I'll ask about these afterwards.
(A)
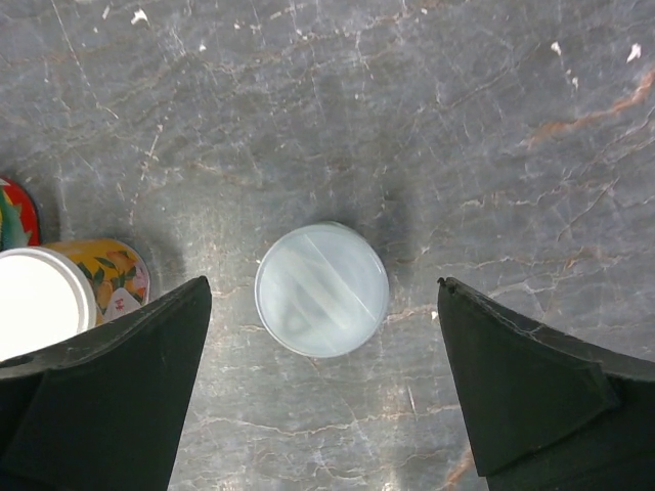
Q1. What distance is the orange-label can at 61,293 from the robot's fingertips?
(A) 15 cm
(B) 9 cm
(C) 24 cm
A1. (A)

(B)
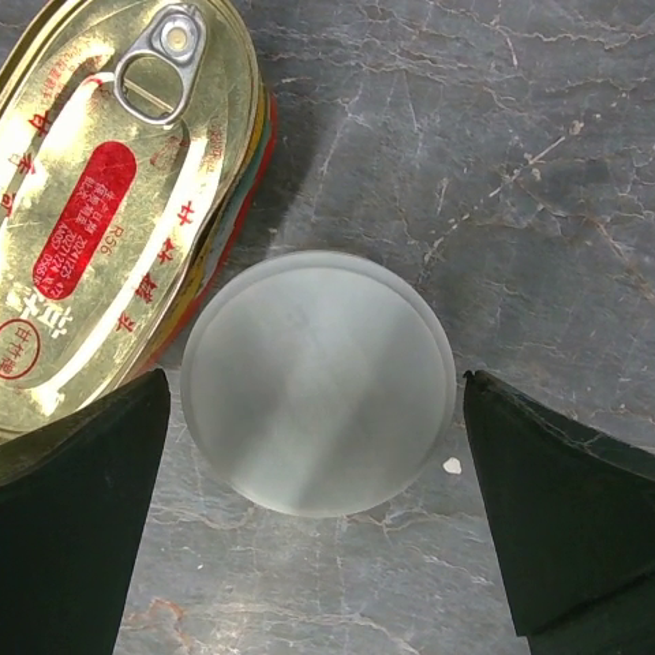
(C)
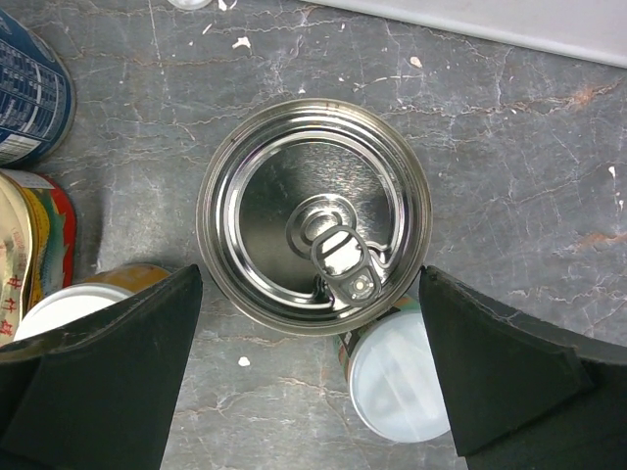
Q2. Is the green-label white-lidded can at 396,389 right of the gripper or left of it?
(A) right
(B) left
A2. (A)

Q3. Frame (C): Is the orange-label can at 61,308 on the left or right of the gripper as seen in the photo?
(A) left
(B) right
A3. (A)

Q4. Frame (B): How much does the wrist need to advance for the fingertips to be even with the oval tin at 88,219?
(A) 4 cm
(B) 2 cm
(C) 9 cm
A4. (A)

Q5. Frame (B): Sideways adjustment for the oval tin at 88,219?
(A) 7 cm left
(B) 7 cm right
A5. (A)

